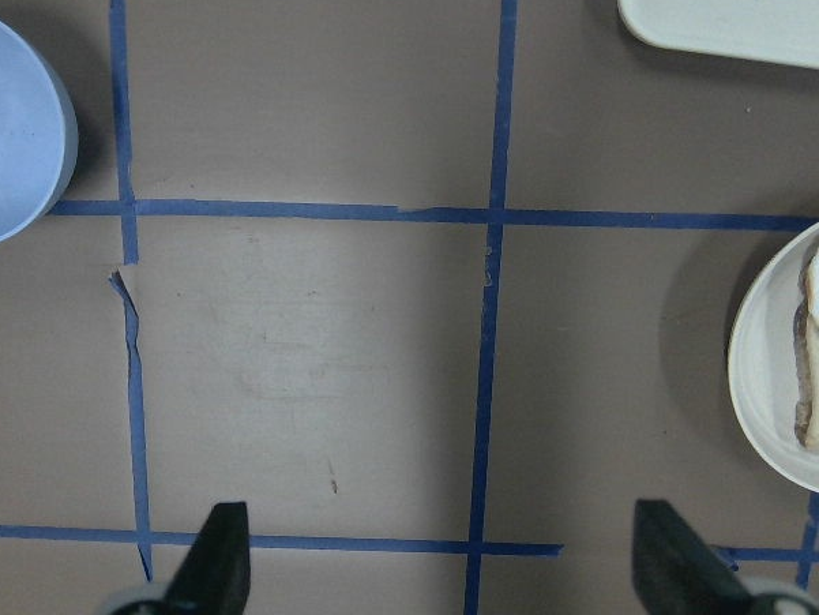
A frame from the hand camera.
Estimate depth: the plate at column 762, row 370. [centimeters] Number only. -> 42.8
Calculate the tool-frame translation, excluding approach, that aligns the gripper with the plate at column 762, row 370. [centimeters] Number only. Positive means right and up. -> 24.1, -2.7
